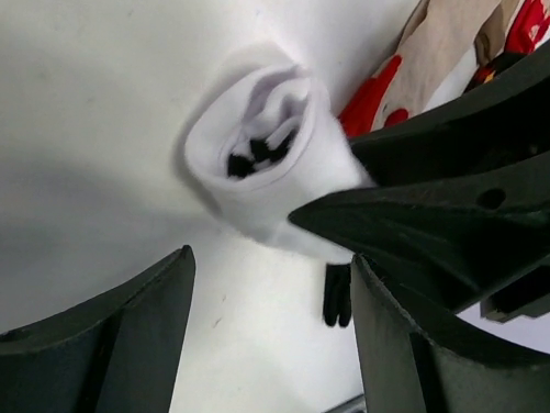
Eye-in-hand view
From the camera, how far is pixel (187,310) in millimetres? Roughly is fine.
141 millimetres.
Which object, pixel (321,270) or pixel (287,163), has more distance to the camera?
Pixel (321,270).
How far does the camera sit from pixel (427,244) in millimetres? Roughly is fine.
About 160 millimetres.
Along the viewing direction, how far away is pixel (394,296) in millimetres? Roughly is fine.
It's about 100 millimetres away.
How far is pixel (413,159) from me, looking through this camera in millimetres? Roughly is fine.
Roughly 177 millimetres.
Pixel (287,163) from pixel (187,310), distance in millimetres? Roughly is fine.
Around 58 millimetres.
